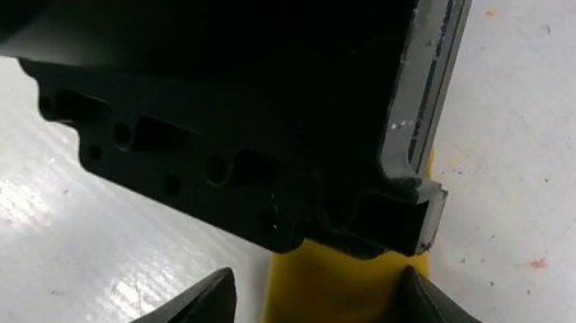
fingertip-to-mustard-yellow fabric sock lateral offset	0.4 centimeters to the right
the mustard-yellow fabric sock depth value	14.2 centimeters
